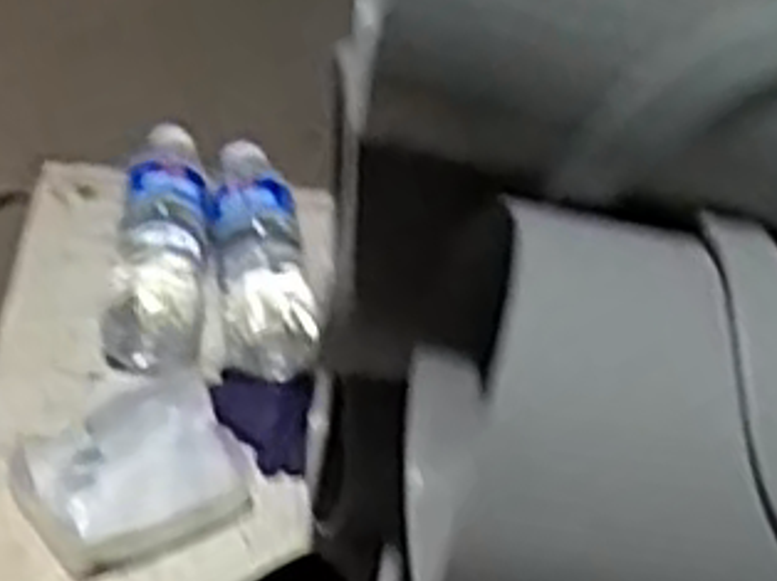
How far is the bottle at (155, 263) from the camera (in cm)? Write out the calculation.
Opposite edges: (177, 124), (142, 374)
Physical size ≈ 18.0 cm
Apparent size = √((177 − 142)² + (374 − 124)²) = 252 px
Focal length ≈ 1440 px
Distance from the camera = focal length × physical size ÷ apparent size = 1440 × 18.0 ÷ 252 = 102.9 cm
